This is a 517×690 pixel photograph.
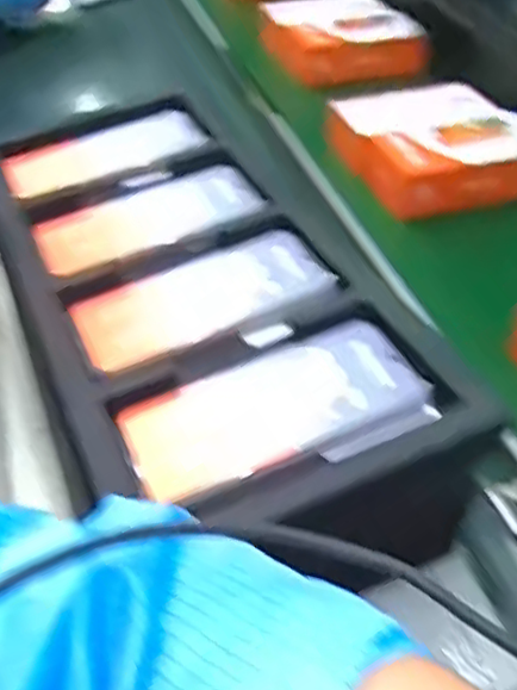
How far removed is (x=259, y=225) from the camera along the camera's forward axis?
1.803 feet

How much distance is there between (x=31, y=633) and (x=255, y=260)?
13.88 inches

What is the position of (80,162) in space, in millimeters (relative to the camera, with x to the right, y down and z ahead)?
(-166, -170, 687)

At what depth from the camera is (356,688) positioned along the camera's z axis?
20.0 centimetres

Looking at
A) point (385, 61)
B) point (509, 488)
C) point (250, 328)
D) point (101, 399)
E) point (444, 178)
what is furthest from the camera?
point (385, 61)

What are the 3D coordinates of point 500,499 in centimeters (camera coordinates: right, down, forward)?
(17.7, 11.4, 54.4)

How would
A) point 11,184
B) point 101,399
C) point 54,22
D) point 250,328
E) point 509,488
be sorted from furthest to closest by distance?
point 54,22, point 11,184, point 509,488, point 250,328, point 101,399

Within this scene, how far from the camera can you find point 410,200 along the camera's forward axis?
823mm

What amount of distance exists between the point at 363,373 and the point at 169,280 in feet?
0.549

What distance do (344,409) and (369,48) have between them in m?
0.872

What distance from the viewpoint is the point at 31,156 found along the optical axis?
2.188ft

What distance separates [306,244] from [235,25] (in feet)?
3.618

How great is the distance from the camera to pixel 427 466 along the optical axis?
398mm

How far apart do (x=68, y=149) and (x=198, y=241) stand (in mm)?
210

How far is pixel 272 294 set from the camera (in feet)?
1.674

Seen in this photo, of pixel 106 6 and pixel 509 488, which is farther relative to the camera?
pixel 106 6

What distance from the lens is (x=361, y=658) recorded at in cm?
20.7

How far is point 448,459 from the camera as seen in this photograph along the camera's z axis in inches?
15.88

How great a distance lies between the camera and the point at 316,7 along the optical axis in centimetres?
117.0

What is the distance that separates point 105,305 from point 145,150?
0.237m

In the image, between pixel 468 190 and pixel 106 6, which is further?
pixel 106 6

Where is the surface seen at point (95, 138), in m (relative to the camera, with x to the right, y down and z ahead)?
(-0.152, -0.192, 0.687)

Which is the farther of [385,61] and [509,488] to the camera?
[385,61]
